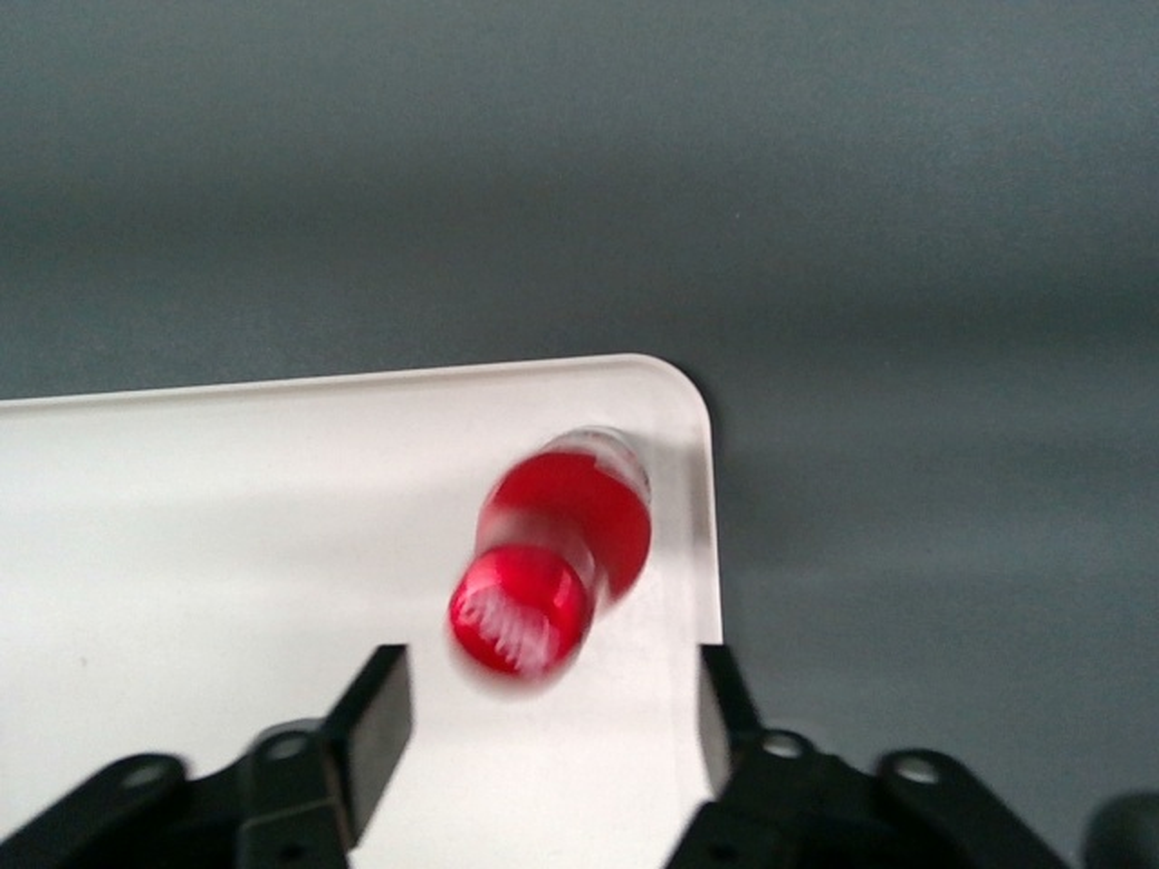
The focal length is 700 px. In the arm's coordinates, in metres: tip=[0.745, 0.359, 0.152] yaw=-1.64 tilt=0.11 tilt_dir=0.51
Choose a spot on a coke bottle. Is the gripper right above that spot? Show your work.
Coke bottle: at (553, 553)
Spot straight below the gripper: (550, 655)
Error right in the picture ~ -0.001 m
Error up in the picture ~ 0.023 m
Picture right, in the arm's axes = (cos(yaw), sin(yaw)) = (cos(-1.64), sin(-1.64)) = (-0.069, -0.998)
Picture up, in the arm's axes = (-sin(yaw), cos(yaw)) = (0.998, -0.069)
Move = error right * picture right + error up * picture up = -0.001 * (-0.069, -0.998) + 0.023 * (0.998, -0.069) = (0.023, -0.001) m
Target = tip + move = (0.745, 0.359) + (0.023, -0.001) = (0.768, 0.358) m
Length of the move = sqrt(0.023**2 + (-0.001)**2) = 0.023 m
Lined up (within 0.02 m)? 0.023 >= 0.02, so no
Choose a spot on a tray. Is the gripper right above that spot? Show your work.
Tray: at (218, 525)
Spot straight below the gripper: (550, 655)
Error right in the picture ~ -0.175 m
Error up in the picture ~ 0.008 m
Picture right, in the arm's axes = (cos(yaw), sin(yaw)) = (cos(-1.64), sin(-1.64)) = (-0.069, -0.998)
Picture up, in the arm's axes = (-sin(yaw), cos(yaw)) = (0.998, -0.069)
Move = error right * picture right + error up * picture up = -0.175 * (-0.069, -0.998) + 0.008 * (0.998, -0.069) = (0.020, 0.174) m
Target = tip + move = (0.745, 0.359) + (0.020, 0.174) = (0.765, 0.533) m
Length of the move = sqrt(0.020**2 + 0.174**2) = 0.175 m
Lined up (within 0.02 m)? 0.175 >= 0.02, so no
